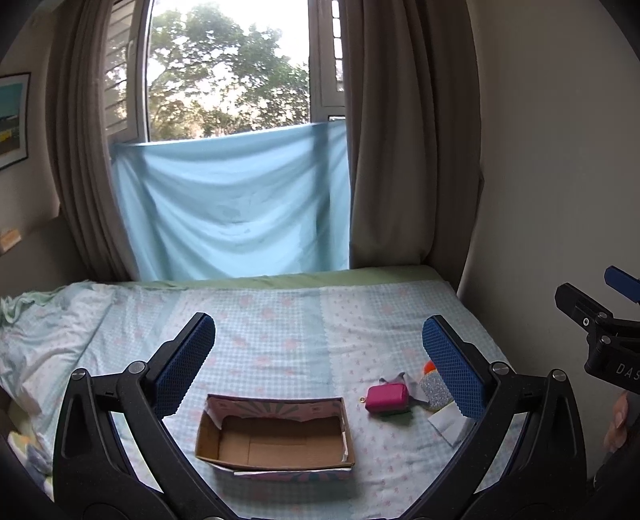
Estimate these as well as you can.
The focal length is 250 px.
depth of the pink pouch near 389,397
A: 49 centimetres
B: 73 centimetres
C: 109 centimetres
-> A
Work out how far the silver glitter disc near 435,390 is from the camera's viewpoint.
A: 24 centimetres
B: 35 centimetres
C: 50 centimetres
-> C
the bed near 300,320 further from lens than point 401,398
A: No
B: Yes
-> B
I'm trying to tell which is farther from the camera, the blue cloth near 232,208 or point 347,381.
A: point 347,381
B: the blue cloth near 232,208
-> B
Range to point 443,416?
A: 24 centimetres
B: 88 centimetres
C: 12 centimetres
D: 45 centimetres
-> D
